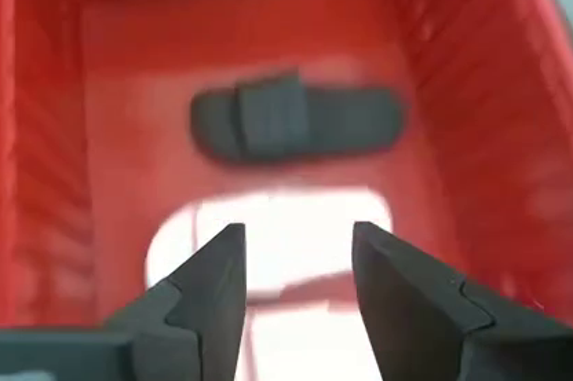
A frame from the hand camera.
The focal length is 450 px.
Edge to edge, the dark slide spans 9.6 cm.
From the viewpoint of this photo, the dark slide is 47.6 cm away.
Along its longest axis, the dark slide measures 24.3 cm.
